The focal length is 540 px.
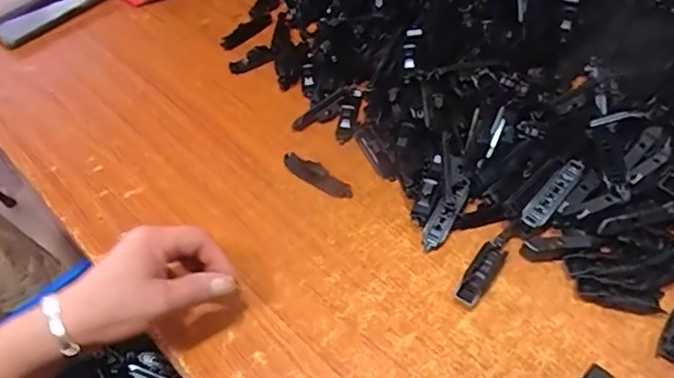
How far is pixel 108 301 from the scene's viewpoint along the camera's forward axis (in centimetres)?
36.2

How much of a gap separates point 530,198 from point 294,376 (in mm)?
259

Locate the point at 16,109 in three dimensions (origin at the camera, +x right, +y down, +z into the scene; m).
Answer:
(-0.380, -0.094, 0.620)

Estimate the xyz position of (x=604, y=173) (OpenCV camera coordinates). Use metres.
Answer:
(0.241, -0.014, 0.496)

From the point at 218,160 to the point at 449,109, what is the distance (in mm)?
245

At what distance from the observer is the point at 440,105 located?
1.756 ft

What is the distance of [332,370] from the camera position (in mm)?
427

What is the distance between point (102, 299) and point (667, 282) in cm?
44.2

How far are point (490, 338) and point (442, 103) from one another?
226mm

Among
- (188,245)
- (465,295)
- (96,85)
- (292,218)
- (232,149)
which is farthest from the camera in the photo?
(96,85)

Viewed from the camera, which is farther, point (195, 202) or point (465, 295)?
point (195, 202)

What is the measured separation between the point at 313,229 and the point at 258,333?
0.113 m

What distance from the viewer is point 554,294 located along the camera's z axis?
0.464m

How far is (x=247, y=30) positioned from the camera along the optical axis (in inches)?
27.39

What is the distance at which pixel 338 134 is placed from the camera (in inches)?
23.02

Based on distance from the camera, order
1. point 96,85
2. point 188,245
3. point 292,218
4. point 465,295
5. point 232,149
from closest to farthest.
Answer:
point 188,245
point 465,295
point 292,218
point 232,149
point 96,85

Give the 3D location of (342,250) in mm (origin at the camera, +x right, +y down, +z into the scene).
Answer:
(5, 57, 501)

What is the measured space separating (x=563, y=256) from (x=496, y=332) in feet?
0.309

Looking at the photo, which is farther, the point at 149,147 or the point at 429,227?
the point at 149,147

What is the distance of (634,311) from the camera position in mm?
449

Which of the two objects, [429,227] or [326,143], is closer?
[429,227]

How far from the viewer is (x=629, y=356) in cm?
42.9

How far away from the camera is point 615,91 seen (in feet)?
1.852
